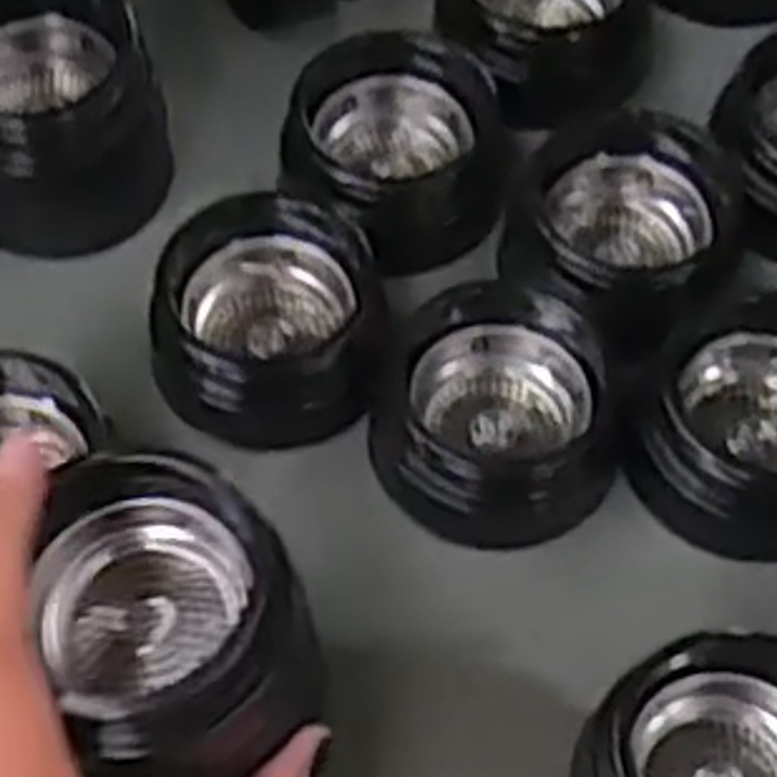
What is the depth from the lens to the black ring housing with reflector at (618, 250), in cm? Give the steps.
Edges: (701, 127), (574, 300)
True span parallel to the image plane ≈ 5.7 cm
Apparent span = sqrt((701 - 574)^2 + (300 - 127)^2) = 215 px
Focal length ≈ 1500 px
Depth = focal length * true span / apparent span = 1500 * 5.7 / 215 = 39.8 cm
